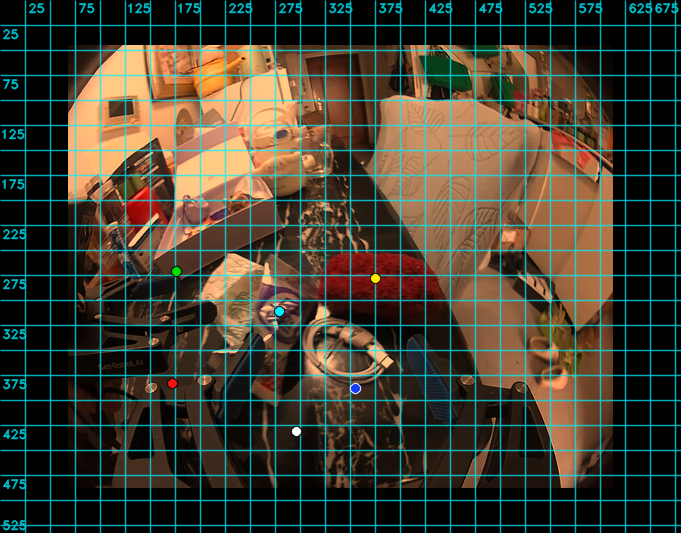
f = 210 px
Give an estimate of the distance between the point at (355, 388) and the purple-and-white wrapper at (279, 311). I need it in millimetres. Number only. 89
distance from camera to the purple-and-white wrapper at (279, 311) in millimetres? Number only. 166
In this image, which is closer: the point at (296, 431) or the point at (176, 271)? point at (296, 431)
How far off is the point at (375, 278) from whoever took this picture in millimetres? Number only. 157
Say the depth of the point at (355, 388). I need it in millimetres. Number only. 154
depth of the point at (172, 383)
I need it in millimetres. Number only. 163
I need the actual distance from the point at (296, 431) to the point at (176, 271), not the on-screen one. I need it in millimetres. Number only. 297
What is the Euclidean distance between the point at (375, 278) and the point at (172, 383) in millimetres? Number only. 247
